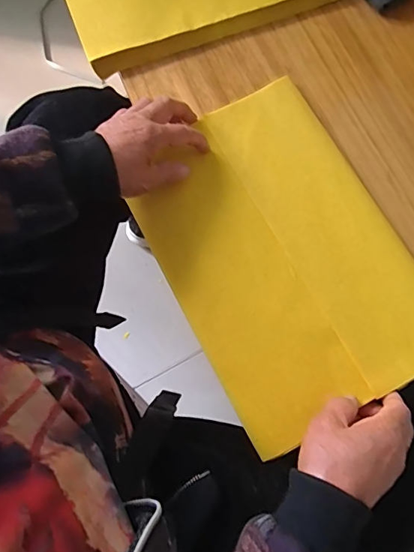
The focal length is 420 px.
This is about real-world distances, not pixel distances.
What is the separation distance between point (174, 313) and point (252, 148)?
1.552 ft

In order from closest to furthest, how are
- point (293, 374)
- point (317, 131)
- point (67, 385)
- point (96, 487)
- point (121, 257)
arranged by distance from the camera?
point (96, 487) → point (67, 385) → point (293, 374) → point (317, 131) → point (121, 257)

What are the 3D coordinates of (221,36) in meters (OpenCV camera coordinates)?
(0.017, -0.268, 0.459)

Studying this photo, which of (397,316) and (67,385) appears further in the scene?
(397,316)

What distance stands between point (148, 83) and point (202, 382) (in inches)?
22.09

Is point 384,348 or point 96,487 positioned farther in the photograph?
point 384,348

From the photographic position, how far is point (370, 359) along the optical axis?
1.277 ft

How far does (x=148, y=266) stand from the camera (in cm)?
85.8

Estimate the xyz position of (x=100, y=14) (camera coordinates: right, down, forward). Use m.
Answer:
(-0.113, -0.279, 0.437)

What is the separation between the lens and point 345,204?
41.6cm

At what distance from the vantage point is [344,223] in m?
0.413

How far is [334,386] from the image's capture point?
0.385m

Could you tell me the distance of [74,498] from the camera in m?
0.259

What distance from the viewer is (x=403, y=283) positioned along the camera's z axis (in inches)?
15.86

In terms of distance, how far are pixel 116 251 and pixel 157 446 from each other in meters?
0.504

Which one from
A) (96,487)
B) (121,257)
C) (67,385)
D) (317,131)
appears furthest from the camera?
(121,257)

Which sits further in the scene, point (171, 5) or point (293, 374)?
point (171, 5)

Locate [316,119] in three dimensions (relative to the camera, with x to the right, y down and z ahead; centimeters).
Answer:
(11.4, -16.3, 43.0)

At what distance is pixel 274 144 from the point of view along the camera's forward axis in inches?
16.94

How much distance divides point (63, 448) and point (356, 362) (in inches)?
10.08

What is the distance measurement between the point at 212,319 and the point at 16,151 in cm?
21.6

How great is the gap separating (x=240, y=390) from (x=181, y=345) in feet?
1.501

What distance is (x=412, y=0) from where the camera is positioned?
475 millimetres
